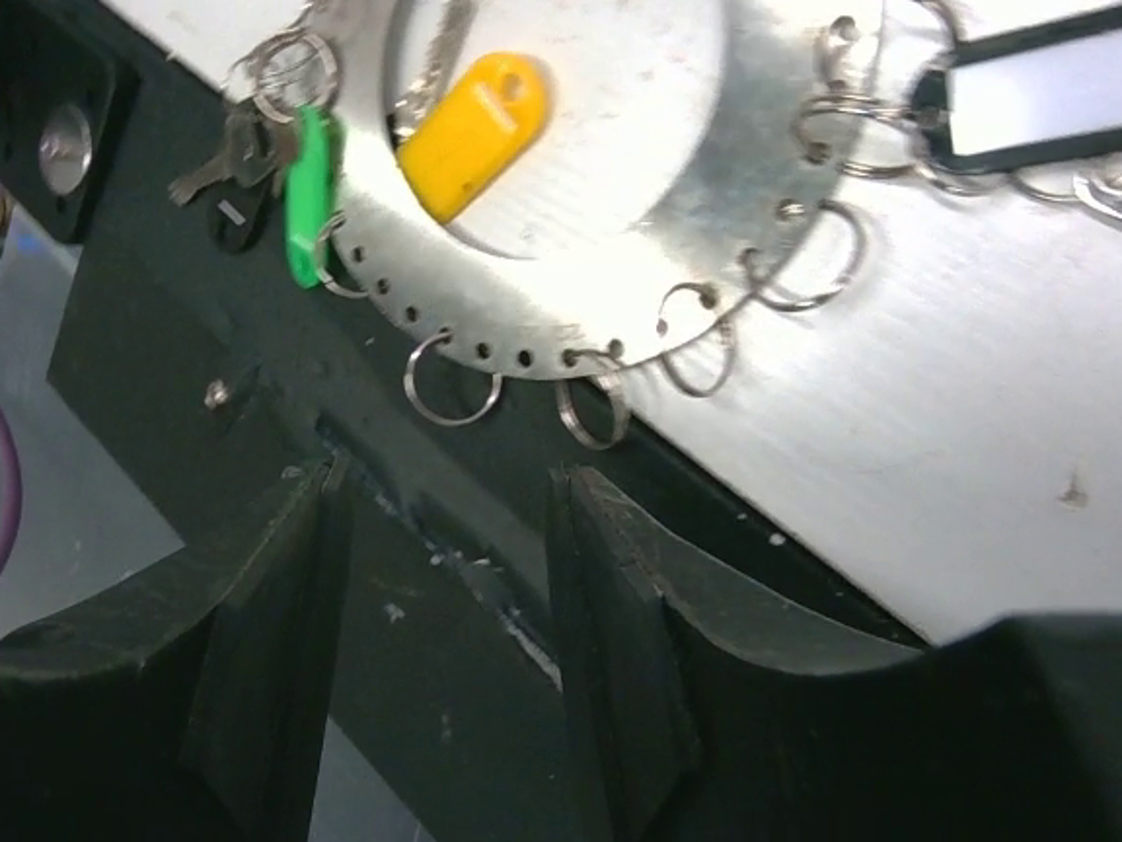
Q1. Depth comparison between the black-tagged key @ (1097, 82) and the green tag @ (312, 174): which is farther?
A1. the green tag

